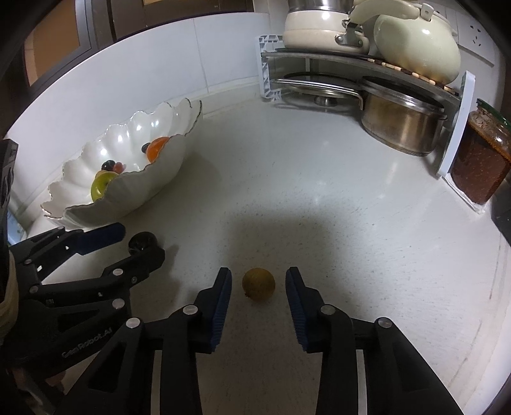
<question>Printed on a clear overhead transparency and flipped over, which side of the dark round fruit at (x=144, y=239) would the small yellow-brown fruit at (x=258, y=282) show up on, right or left? Answer in JSON.</question>
<answer>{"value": "left"}</answer>
<question>Which of the small yellow-brown fruit at (x=258, y=282) or the dark round fruit at (x=144, y=239) could be slid right, as the camera sees it, without getting any closer to the other? Answer in JSON.</question>
<answer>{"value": "the small yellow-brown fruit"}</answer>
